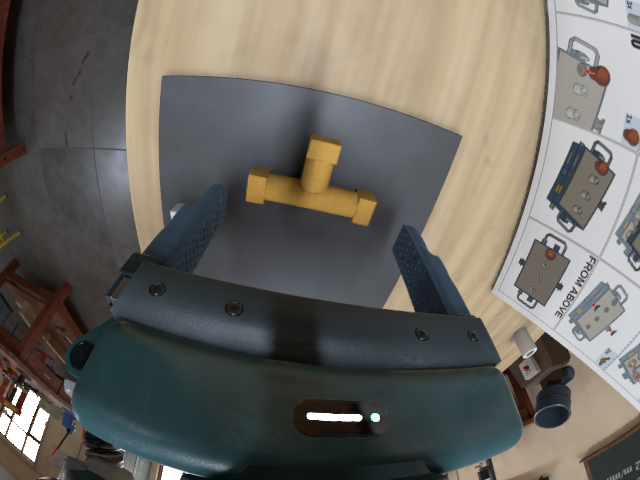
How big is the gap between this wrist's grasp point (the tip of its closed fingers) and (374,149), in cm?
7.0

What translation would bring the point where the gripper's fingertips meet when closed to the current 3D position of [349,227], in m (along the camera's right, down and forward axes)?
(0.027, 0.002, 0.058)

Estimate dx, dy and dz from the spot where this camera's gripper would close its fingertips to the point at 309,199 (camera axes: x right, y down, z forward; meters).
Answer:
(-0.005, -0.015, 0.022)

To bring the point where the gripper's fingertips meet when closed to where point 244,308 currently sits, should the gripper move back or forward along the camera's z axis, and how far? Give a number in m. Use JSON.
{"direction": "back", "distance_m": 0.094}

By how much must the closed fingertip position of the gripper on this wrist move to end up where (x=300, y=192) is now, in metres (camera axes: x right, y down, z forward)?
(-0.011, -0.020, 0.020)

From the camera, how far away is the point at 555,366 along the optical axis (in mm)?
1086

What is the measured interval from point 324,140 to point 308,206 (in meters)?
0.047

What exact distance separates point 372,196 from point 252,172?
87 mm

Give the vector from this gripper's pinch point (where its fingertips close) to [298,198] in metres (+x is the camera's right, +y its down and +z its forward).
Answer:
(-0.012, -0.016, 0.022)

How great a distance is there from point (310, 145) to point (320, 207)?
0.147ft

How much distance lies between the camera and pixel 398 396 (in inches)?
1.85

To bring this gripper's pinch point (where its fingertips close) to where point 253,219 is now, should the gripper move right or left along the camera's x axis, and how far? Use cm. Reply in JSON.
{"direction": "left", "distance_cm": 5.1}

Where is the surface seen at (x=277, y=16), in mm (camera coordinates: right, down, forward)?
(-28, -147, 123)

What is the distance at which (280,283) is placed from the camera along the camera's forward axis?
24.4 centimetres

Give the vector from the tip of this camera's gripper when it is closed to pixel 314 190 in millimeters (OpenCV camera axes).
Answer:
(-1, -21, 19)

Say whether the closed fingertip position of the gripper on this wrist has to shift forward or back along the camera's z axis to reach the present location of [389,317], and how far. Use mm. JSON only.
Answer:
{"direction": "back", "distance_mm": 84}

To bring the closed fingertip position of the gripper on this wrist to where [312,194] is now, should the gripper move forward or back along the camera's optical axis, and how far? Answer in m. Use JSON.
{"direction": "forward", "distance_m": 0.021}

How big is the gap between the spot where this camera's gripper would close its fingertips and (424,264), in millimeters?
68

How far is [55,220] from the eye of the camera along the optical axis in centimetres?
106.1

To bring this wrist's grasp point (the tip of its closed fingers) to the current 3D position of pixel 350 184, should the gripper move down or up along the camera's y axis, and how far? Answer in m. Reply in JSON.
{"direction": "up", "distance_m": 0.029}
